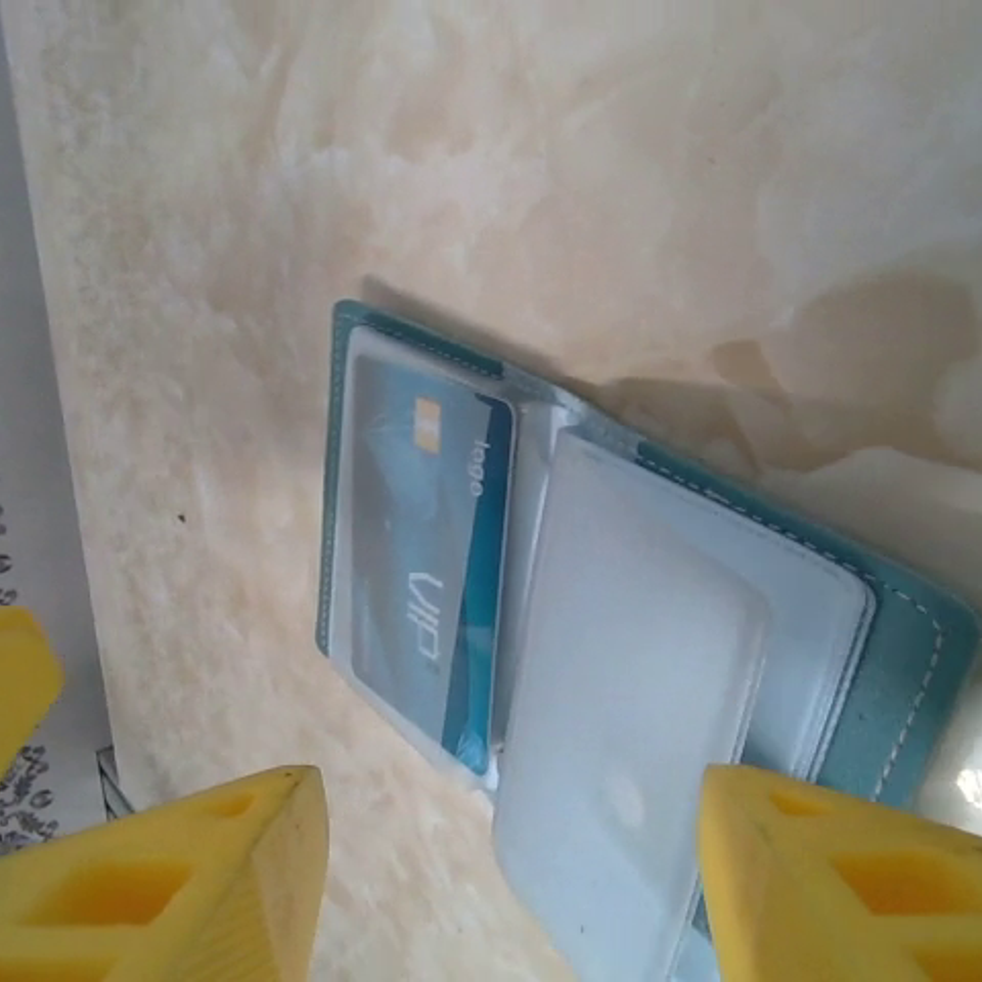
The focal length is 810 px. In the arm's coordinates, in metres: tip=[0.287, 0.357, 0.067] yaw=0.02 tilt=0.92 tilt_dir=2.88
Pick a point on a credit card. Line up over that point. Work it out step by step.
Credit card: at (426, 565)
Where the gripper would land: (722, 703)
Offset right in the picture: about -0.080 m
Offset up in the picture: about 0.002 m
Picture right, in the arm's axes = (cos(yaw), sin(yaw)) = (cos(0.02), sin(0.02)) = (1.000, 0.020)
Picture up, in the arm's axes = (-sin(yaw), cos(yaw)) = (-0.020, 1.000)
Move = offset right * picture right + offset up * picture up = -0.080 * (1.000, 0.020) + 0.002 * (-0.020, 1.000) = (-0.080, 0.000) m
New position = tip + move = (0.287, 0.357) + (-0.080, 0.000) = (0.207, 0.357) m
Distance to move = sqrt((-0.080)^2 + 0.000^2) = 0.080 m
Already lined up (within 0.02 m)? 0.080 >= 0.02, so no
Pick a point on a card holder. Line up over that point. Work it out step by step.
Card holder: at (915, 665)
Where the gripper would land: (722, 703)
Offset right in the picture: about 0.025 m
Offset up in the picture: about 0.013 m
Picture right, in the arm's axes = (cos(yaw), sin(yaw)) = (cos(0.02), sin(0.02)) = (1.000, 0.020)
Picture up, in the arm's axes = (-sin(yaw), cos(yaw)) = (-0.020, 1.000)
Move = offset right * picture right + offset up * picture up = 0.025 * (1.000, 0.020) + 0.013 * (-0.020, 1.000) = (0.025, 0.013) m
New position = tip + move = (0.287, 0.357) + (0.025, 0.013) = (0.312, 0.370) m
Distance to move = sqrt(0.025^2 + 0.013^2) = 0.028 m
Already lined up (within 0.02 m)? 0.028 >= 0.02, so no
